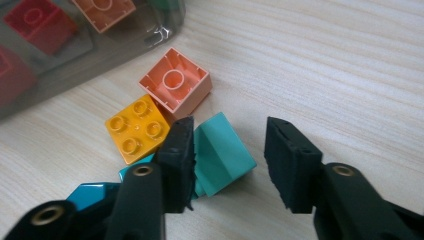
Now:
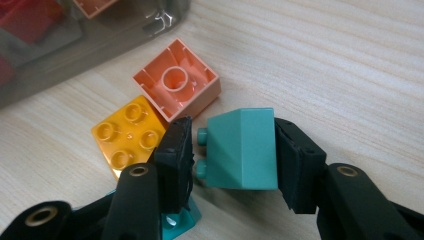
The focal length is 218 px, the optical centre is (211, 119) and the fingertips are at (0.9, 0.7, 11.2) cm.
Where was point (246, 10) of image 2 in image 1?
[231, 23]
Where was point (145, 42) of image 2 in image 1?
[146, 52]
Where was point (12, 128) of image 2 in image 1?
[32, 126]
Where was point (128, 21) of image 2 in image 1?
[132, 34]
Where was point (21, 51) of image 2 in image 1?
[41, 62]
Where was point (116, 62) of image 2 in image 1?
[122, 69]
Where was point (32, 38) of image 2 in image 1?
[51, 50]
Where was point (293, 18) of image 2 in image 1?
[269, 29]
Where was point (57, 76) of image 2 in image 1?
[71, 82]
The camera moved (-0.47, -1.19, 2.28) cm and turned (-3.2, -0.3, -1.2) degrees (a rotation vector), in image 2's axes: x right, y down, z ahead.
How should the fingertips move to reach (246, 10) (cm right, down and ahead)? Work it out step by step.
In image 1: (231, 23)
Lens distortion: small
With the camera's turn undone = (231, 23) rotated by (3.2, 0.3, 1.2) degrees = (235, 8)
Disparity in x = 235 − 246 = -11 px
Pixels from centre = 235 − 211 = 24 px
Depth = (focal length × move right − pixels from centre × move ahead) / disparity = (218 × (-0.47) − 24 × 2.28) / (-11) = (-102.46 − 54.72) / (-11) = -157.18 / (-11) = 14.3 cm
Right of the camera = (x − centre x) × depth / focal length = (246 − 211) × 14.3 / 218 = 2.3 cm
Down from the camera = (y − centre y) × depth / focal length = (10 − 119) × 14.3 / 218 = -7.2 cm
From the fingertips = (right, down, depth) − fingertips = (2.3, -7.2, 14.3) − (0.9, 0.7, 11.2) = (1.4, -7.9, 3.1) cm
Would closing now pinch that exact spot? no
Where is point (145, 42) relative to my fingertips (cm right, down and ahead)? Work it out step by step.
In image 1: (146, 52)
Lens distortion: small
With the camera's turn undone = (146, 52) rotated by (3.2, 0.3, 1.2) degrees = (148, 37)
Disparity in y = 37 − 42 = -5 px, too small to triangulate
Depth by eye ≈ 13.8 cm
Right of the camera = (x − centre x) × depth / focal length = (145 − 211) × 13.8 / 218 = -4.2 cm
Down from the camera = (y − centre y) × depth / focal length = (42 − 119) × 13.8 / 218 = -4.9 cm
From the fingertips = (right, down, depth) − fingertips = (-4.2, -4.9, 13.8) − (0.9, 0.7, 11.2) = (-5.1, -5.6, 2.6) cm
Would closing now pinch that exact spot? no
